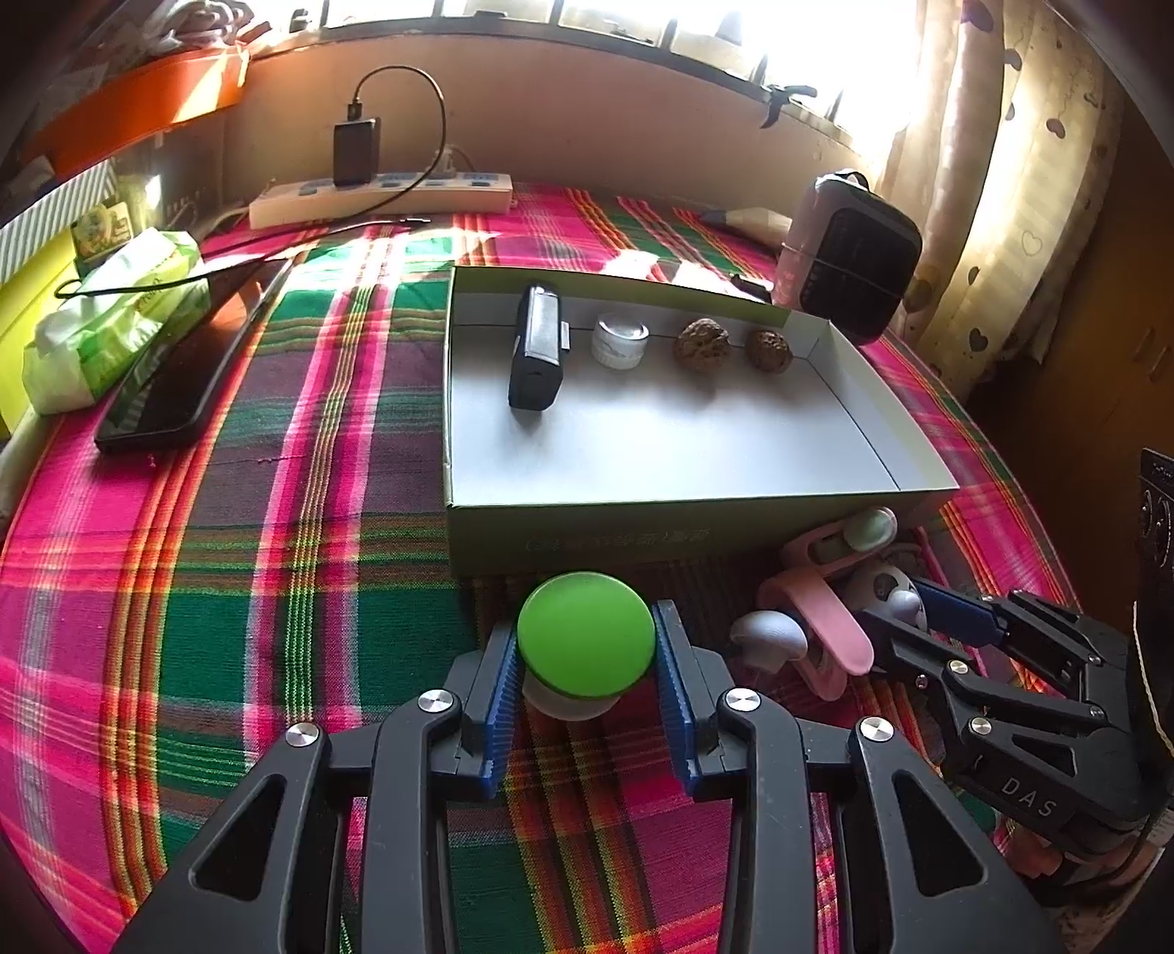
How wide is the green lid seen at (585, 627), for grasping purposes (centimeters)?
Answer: 3.2 cm
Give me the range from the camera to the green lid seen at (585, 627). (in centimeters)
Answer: 10.2 cm
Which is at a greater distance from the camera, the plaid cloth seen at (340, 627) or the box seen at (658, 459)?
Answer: the box
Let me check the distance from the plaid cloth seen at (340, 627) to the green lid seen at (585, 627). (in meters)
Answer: 0.074 m
